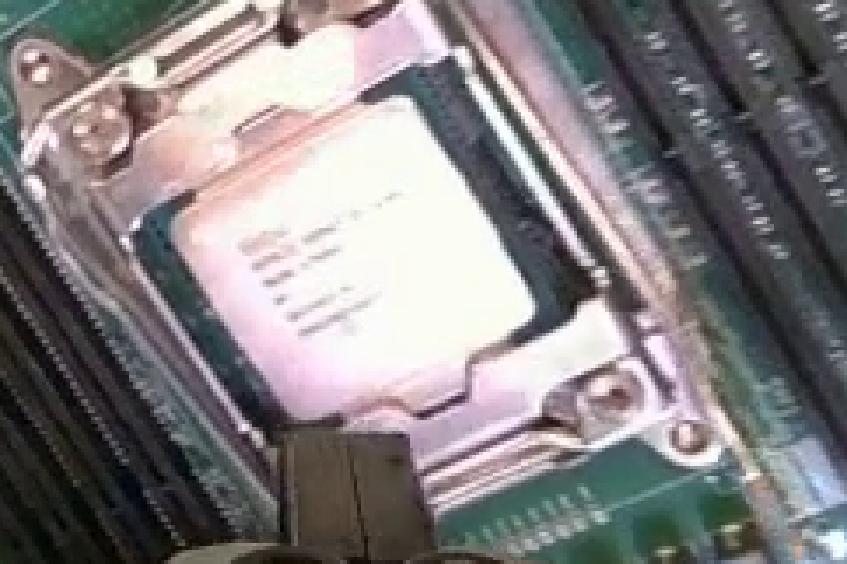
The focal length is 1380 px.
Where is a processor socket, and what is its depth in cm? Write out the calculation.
Position in the image: (337, 190)
Endpoints: (170, 373), (582, 114)
Size in pixels = sqrt((582 - 170)**2 + (373 - 114)**2) = 487 px
Physical size ~ 7.6 cm
Distance = focal length * physical size / size in pixels = 1380 * 7.6 / 487 = 21.5 cm
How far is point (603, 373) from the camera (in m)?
0.195
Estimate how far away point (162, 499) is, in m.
0.224
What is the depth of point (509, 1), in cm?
18.8
